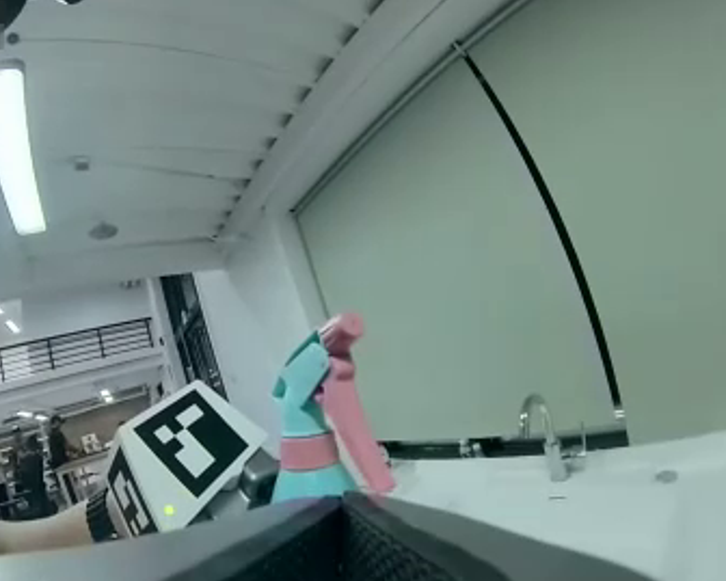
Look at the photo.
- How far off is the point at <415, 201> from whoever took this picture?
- 1.886 metres.
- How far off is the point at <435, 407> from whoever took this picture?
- 1.944 metres.
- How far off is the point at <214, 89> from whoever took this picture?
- 1.651 metres.
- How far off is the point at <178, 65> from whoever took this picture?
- 1.397 metres.
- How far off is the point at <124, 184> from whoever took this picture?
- 1.955 metres.
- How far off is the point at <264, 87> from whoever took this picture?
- 1.799 metres.
